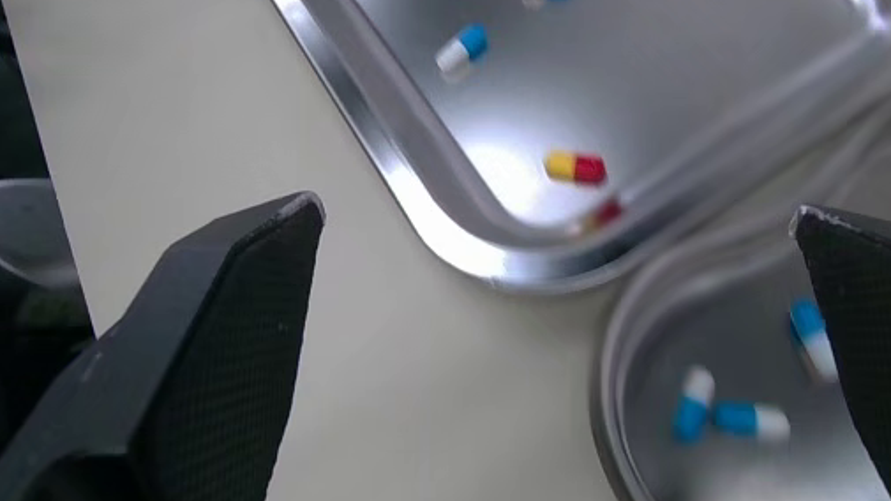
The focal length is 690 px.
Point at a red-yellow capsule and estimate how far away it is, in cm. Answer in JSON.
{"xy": [569, 166], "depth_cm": 23.2}
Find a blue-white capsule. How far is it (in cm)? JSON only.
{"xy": [764, 422], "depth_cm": 18.4}
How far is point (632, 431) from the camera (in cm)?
18.8
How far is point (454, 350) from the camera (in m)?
0.21
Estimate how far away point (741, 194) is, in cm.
20.8
